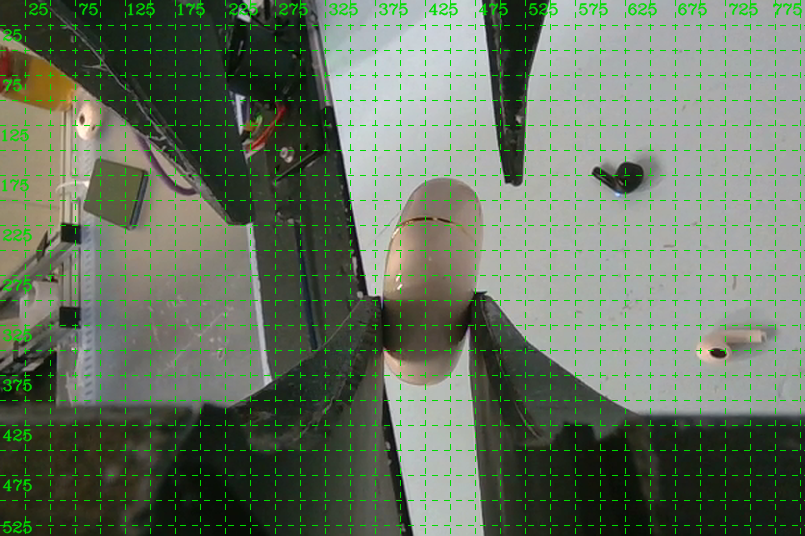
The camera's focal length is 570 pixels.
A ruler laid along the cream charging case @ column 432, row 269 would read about 2.1 inches.
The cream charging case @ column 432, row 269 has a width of 0.8 inches.
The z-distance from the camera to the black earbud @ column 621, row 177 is 12.5 inches.
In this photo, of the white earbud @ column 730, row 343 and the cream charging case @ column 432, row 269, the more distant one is the white earbud.
